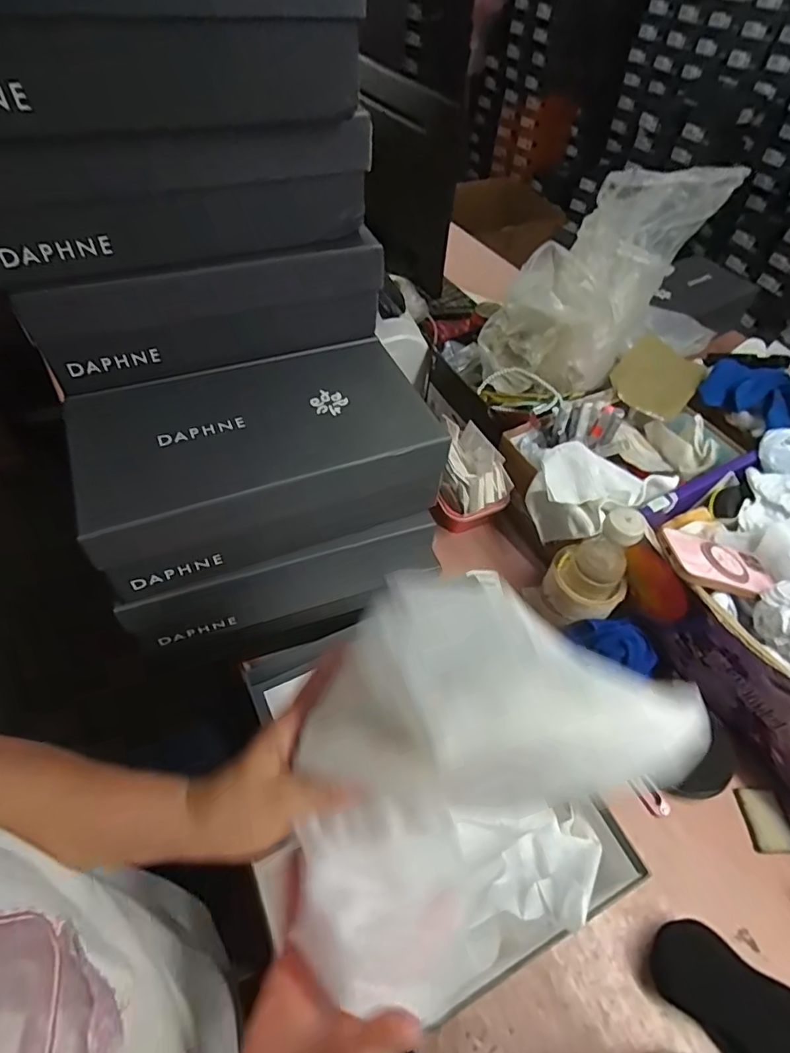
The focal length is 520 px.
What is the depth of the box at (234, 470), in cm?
48.0
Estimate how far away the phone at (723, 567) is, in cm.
58.1
